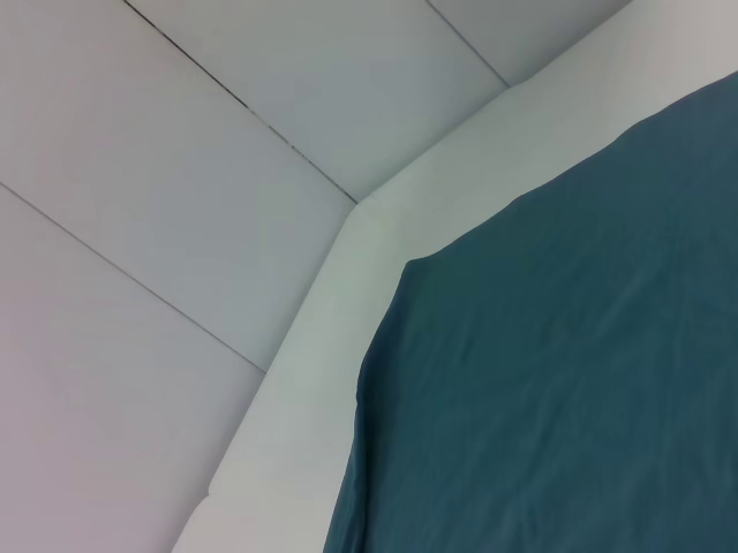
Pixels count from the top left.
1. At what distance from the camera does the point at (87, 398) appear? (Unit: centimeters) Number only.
90.5
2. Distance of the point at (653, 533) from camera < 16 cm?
No
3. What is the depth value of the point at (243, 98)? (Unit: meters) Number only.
1.177
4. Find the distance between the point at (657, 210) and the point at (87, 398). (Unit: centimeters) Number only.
72.4
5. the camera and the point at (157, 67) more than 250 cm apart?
No
